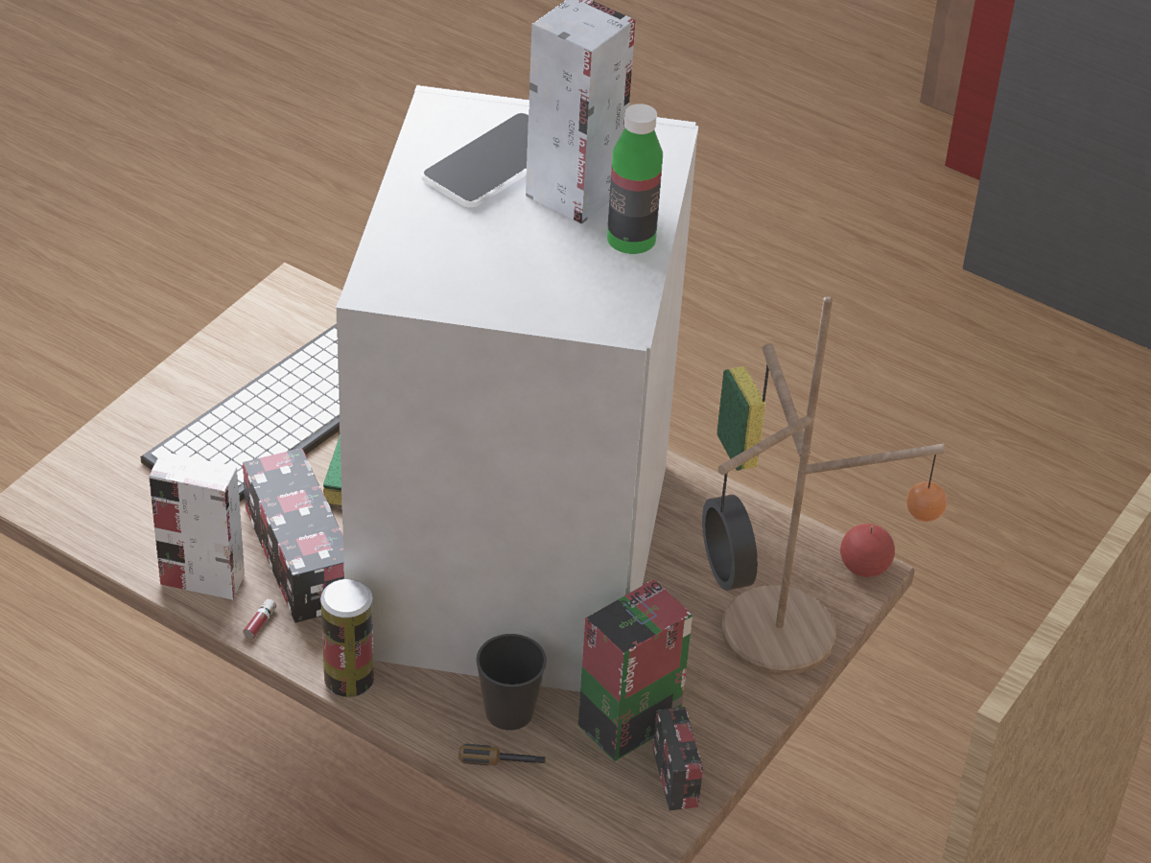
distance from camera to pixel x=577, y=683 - 2.61 meters
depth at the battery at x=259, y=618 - 2.66 meters
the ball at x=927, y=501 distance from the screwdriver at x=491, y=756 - 0.52 meters
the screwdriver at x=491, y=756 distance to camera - 2.53 meters
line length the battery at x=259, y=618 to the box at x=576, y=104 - 0.70 meters
